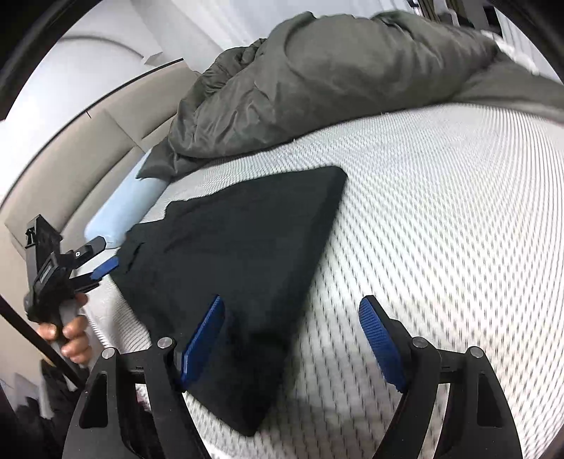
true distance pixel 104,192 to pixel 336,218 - 134.4 centimetres
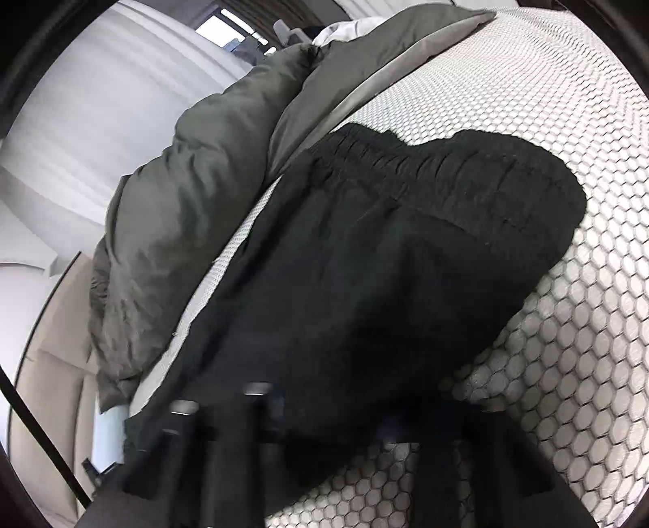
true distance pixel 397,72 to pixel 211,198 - 36.6 centimetres
